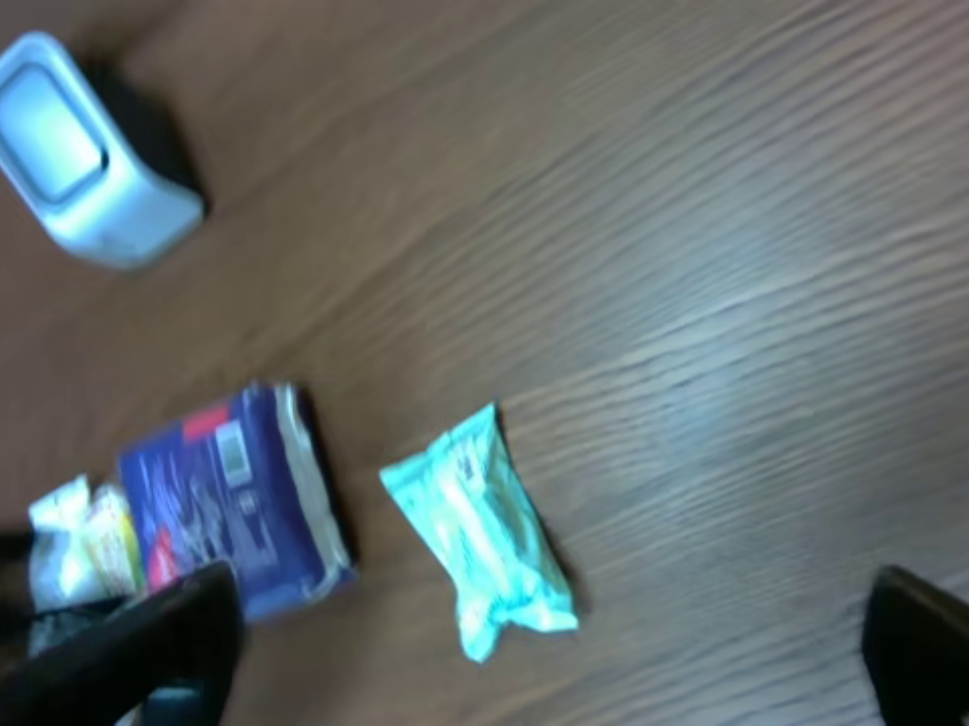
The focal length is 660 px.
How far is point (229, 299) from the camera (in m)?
0.469
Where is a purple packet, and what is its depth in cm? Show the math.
Position in the image: (225, 485)
Endpoints: (198, 414), (263, 616)
Apparent span = √((263 − 198)² + (616 − 414)²) = 212 px
Real span ≈ 12.9 cm
Distance from the camera = focal length × real span ÷ apparent span = 660 × 12.9 ÷ 212 = 40.2 cm
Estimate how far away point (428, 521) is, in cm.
38.6
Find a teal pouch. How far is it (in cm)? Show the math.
Position in the image: (455, 487)
Endpoints: (437, 439), (511, 622)
Apparent span = √((511 − 437)² + (622 − 439)²) = 197 px
Real span ≈ 11.4 cm
Distance from the camera = focal length × real span ÷ apparent span = 660 × 11.4 ÷ 197 = 38.2 cm
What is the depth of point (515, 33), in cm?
39.5
